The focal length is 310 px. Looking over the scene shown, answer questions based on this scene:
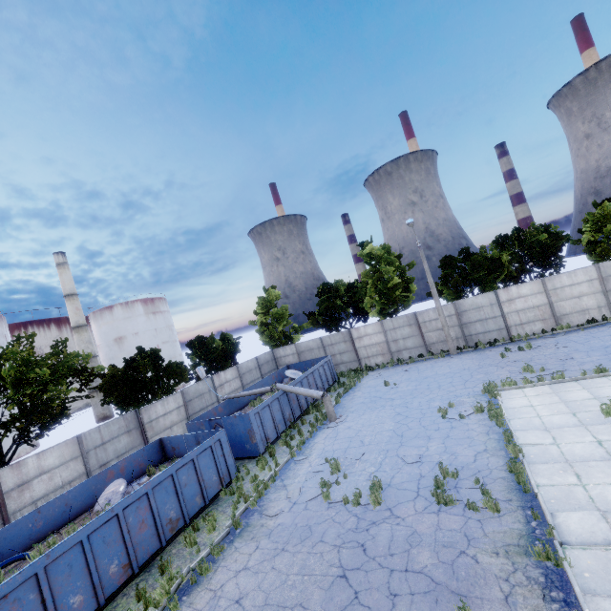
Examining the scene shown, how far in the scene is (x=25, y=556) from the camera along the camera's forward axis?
947cm

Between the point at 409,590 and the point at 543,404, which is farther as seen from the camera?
the point at 543,404

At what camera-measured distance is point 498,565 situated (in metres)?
6.25

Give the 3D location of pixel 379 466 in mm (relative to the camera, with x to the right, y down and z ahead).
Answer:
(2700, 5870, 11148)

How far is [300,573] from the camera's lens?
7.54 metres

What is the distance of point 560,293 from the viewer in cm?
2084

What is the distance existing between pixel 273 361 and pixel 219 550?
21.6m

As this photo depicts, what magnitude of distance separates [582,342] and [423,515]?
52.5 feet

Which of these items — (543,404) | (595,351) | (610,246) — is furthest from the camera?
(610,246)

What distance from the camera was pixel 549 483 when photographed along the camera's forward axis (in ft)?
26.2

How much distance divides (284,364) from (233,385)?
6.96m

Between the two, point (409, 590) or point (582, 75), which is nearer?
point (409, 590)

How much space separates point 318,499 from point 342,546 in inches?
93.2

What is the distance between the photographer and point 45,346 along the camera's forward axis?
229 feet

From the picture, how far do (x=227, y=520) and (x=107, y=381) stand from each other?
1380cm

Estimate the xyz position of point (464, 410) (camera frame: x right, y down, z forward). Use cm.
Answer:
(698, 463, 1342)

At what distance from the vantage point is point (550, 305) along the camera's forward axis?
69.4 ft

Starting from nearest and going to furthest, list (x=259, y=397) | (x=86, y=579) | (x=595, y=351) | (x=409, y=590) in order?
(x=409, y=590) → (x=86, y=579) → (x=595, y=351) → (x=259, y=397)

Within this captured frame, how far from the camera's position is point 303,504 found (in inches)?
404

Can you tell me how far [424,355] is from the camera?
2494cm

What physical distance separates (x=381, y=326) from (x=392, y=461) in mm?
15819

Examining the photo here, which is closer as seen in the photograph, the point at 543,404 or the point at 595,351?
the point at 543,404

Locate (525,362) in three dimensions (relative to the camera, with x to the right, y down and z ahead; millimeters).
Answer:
(12245, 3161, 17000)
